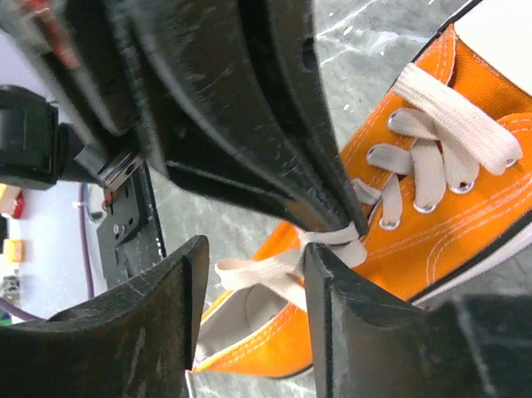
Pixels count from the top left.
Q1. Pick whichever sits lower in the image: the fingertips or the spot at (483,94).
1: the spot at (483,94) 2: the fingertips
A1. 2: the fingertips

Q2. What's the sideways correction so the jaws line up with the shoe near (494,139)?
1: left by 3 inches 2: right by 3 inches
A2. 2: right by 3 inches

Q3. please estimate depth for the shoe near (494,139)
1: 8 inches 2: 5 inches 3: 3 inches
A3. 2: 5 inches

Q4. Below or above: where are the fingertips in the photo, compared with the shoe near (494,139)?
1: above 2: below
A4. 2: below

